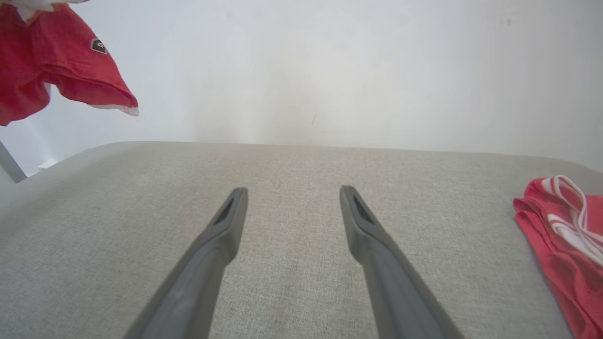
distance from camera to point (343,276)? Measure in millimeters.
Around 194 mm
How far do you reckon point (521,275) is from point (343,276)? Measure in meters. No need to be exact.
Around 0.15 m
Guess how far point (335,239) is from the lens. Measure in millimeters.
Around 226 mm
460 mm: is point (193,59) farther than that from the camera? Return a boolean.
True
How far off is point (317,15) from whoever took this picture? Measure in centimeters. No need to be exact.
Around 48 cm
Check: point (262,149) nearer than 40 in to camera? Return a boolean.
True
